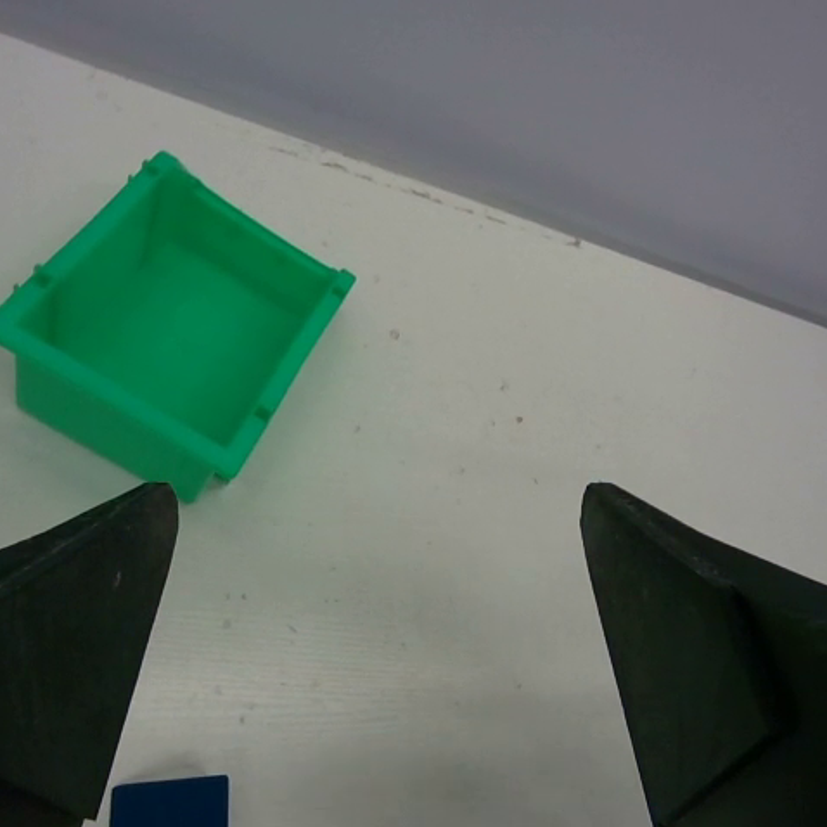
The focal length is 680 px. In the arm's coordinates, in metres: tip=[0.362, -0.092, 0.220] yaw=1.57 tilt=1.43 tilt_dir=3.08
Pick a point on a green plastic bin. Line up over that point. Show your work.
Green plastic bin: at (161, 338)
Where the gripper would land: (193, 707)
Error right in the picture ≈ -0.053 m
Error up in the picture ≈ 0.198 m
Picture right, in the arm's axes = (cos(yaw), sin(yaw)) = (cos(1.57), sin(1.57)) = (0.001, 1.000)
Picture up, in the arm's axes = (-sin(yaw), cos(yaw)) = (-1.000, 0.001)
Move = error right × picture right + error up × picture up = -0.053 × (0.001, 1.000) + 0.198 × (-1.000, 0.001) = (-0.198, -0.053) m
New position = tip + move = (0.362, -0.092) + (-0.198, -0.053) = (0.164, -0.145) m
Length of the move = √((-0.198)² + (-0.053)²) = 0.205 m
Lined up to begin with (within 0.02 m)? 0.205 ≥ 0.02, so no
